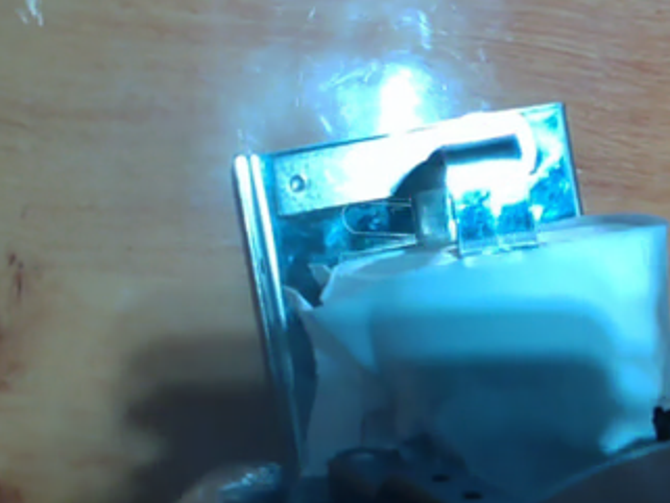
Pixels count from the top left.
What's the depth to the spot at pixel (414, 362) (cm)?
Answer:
17.5 centimeters
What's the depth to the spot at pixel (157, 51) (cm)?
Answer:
28.4 centimeters
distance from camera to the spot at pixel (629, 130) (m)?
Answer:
0.291 meters
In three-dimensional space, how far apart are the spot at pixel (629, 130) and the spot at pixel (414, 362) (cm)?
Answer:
15.1 centimeters
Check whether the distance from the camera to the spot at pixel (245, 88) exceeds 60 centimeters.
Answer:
no
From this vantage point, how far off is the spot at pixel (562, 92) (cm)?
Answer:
29.0 centimeters
